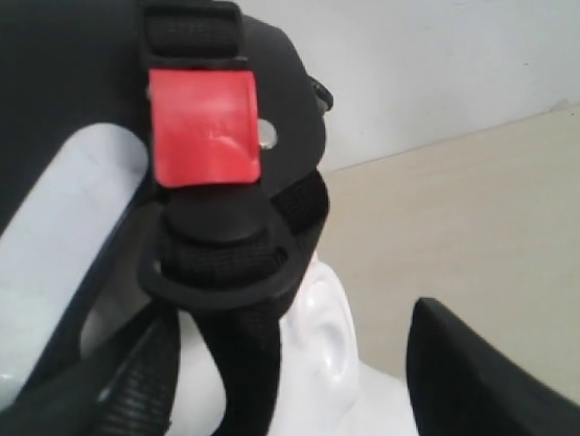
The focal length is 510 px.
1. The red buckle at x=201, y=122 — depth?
0.105 m.
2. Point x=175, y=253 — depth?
0.101 m.
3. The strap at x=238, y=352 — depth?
0.109 m.
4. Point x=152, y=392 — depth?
0.099 m.
